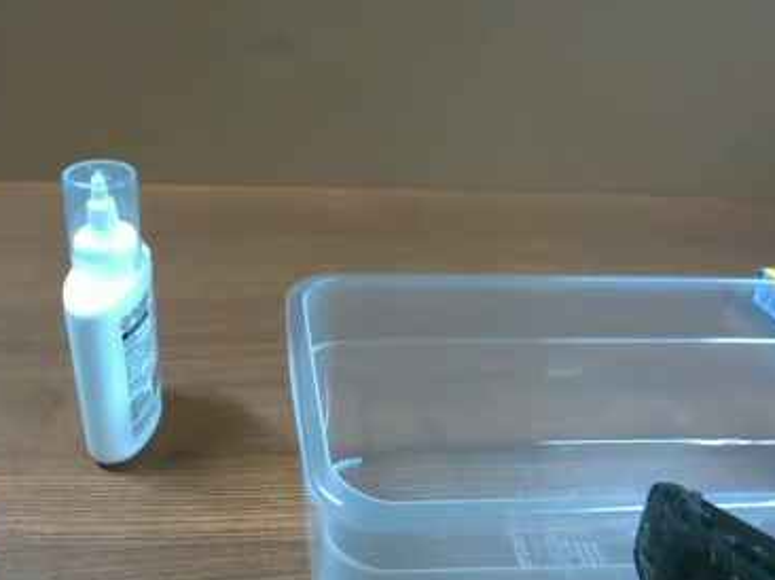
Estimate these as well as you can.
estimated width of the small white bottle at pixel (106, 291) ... 3.7 centimeters
